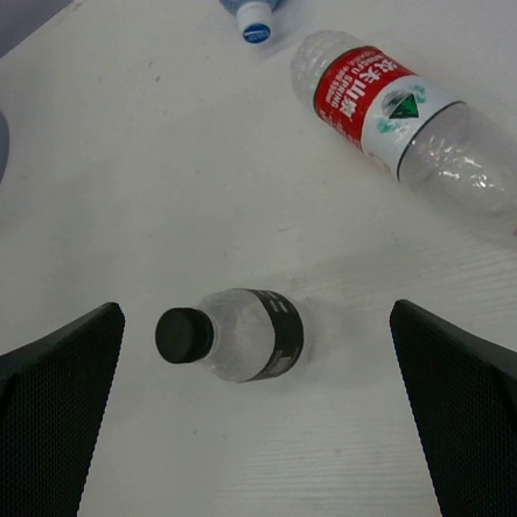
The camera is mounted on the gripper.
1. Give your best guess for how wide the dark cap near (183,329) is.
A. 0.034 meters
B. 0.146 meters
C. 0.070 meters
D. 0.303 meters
A. 0.034 meters
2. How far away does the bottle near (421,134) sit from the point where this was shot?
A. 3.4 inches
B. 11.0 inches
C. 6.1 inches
B. 11.0 inches
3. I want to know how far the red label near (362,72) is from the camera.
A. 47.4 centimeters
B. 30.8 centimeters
B. 30.8 centimeters
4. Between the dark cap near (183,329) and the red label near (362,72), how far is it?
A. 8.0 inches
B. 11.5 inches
A. 8.0 inches
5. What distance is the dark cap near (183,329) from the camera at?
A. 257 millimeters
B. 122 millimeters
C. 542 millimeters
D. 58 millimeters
A. 257 millimeters
